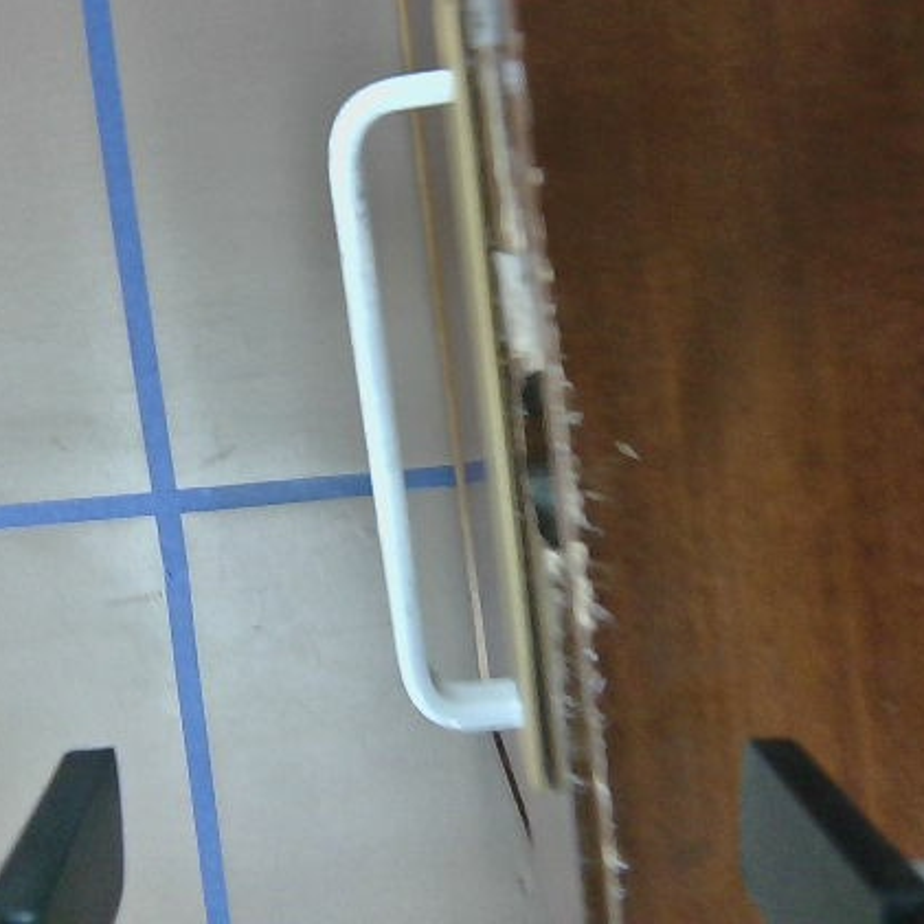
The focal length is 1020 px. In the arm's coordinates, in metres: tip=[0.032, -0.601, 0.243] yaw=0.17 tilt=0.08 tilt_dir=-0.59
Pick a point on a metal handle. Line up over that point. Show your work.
Metal handle: pixel (477, 705)
Where the gripper would land: (340, 434)
Offset right in the image ~ 0.028 m
Offset up in the image ~ -0.042 m
Image right, in the arm's axes = (cos(yaw), sin(yaw)) = (cos(0.17), sin(0.17)) = (0.986, 0.169)
Image up, in the arm's axes = (-sin(yaw), cos(yaw)) = (-0.169, 0.986)
Move = offset right * image right + offset up * image up = 0.028 * (0.986, 0.169) + (-0.042) * (-0.169, 0.986) = (0.035, -0.037) m
Goal = tip + move = (0.032, -0.601) + (0.035, -0.037) = (0.067, -0.638) m
Length of the move = sqrt(0.035**2 + (-0.037)**2) = 0.051 m
Lined up before the move (within 0.02 m)? 0.051 >= 0.02, so no
